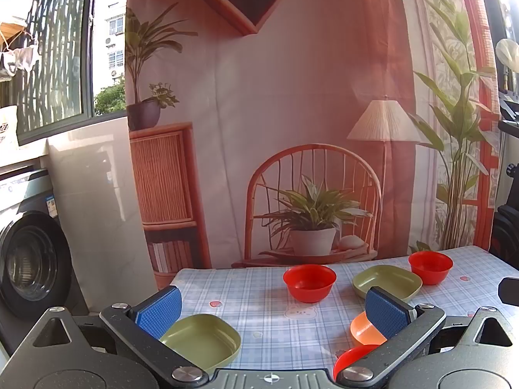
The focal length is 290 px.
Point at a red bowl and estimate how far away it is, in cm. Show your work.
Location: (310, 278)
Endpoints: (286, 283), (333, 283)
Span in pixels = 333 - 286 = 47 px
Real span ≈ 10.6 cm
Distance = focal length · real span / span in pixels = 290 · 10.6 / 47 = 65.4 cm
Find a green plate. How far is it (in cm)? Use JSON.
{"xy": [398, 282], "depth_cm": 63.1}
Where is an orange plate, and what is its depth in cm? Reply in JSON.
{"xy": [364, 333], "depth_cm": 48.0}
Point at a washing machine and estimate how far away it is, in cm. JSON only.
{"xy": [33, 276], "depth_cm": 101.0}
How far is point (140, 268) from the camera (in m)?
1.30
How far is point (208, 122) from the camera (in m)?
0.76
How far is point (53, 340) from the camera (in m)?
0.07
